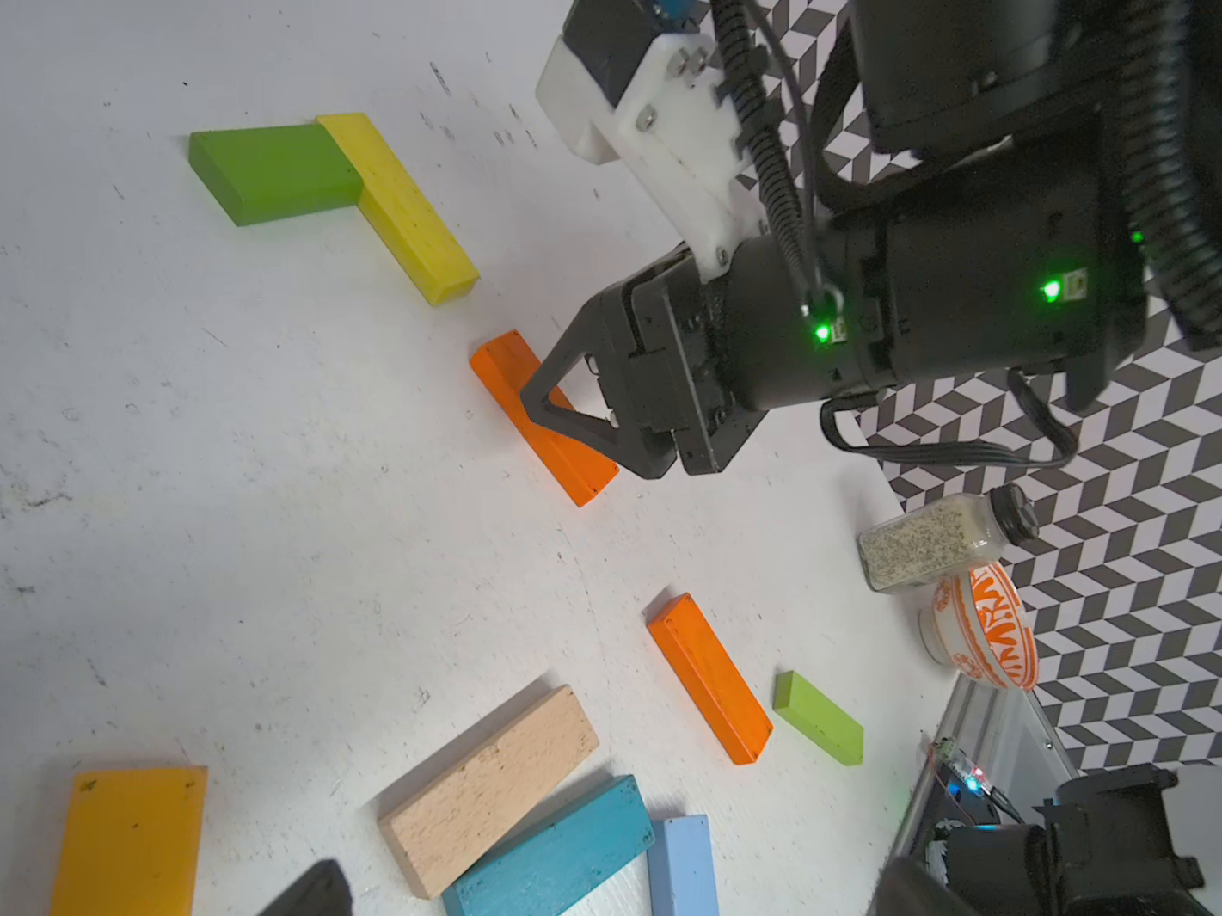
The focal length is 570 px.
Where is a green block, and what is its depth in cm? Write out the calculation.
Position in the image: (273, 172)
Endpoints: (202, 180), (354, 168)
Size in the image = sqrt((354 - 202)**2 + (180 - 168)**2) = 152 px
Physical size ~ 6.3 cm
Depth = focal length * physical size / size in the image = 570 * 6.3 / 152 = 23.6 cm
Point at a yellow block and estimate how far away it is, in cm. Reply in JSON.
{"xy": [427, 250], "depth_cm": 28.0}
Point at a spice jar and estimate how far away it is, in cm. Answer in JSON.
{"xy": [954, 534], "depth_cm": 42.1}
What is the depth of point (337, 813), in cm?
19.7
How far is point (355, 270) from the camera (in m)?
0.269
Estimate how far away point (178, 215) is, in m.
0.227
